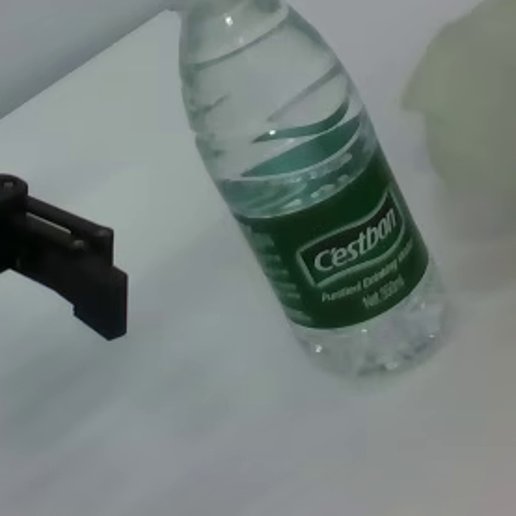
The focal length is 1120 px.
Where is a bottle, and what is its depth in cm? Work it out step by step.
Position in the image: (287, 144)
Edges: (216, 181), (366, 114)
Apparent size = √((366 - 216)² + (181 - 114)²) = 164 px
Physical size ≈ 5.6 cm
Distance = focal length × physical size / apparent size = 1120 × 5.6 / 164 = 38.2 cm
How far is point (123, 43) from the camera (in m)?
0.87
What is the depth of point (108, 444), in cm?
46.7
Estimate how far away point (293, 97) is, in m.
0.38
